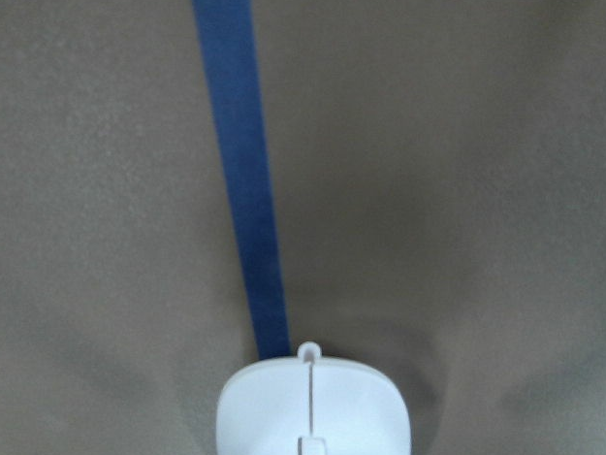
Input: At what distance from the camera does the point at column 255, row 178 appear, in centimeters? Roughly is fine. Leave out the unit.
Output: 10
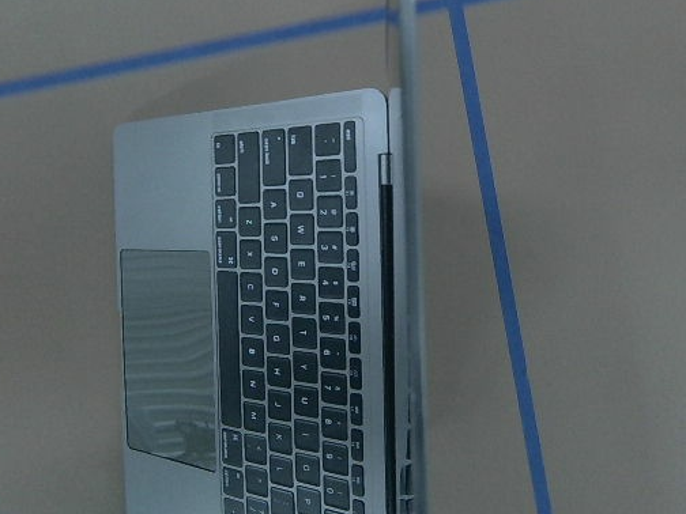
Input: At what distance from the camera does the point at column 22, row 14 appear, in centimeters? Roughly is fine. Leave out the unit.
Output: 44
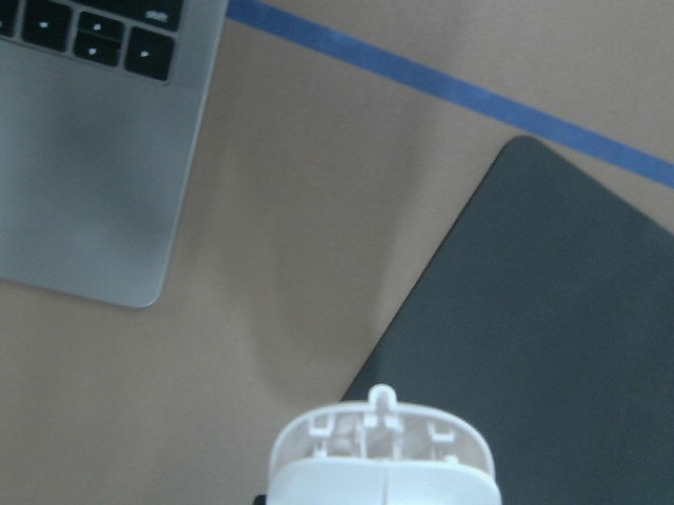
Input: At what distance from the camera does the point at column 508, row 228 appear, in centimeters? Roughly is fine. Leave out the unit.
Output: 22
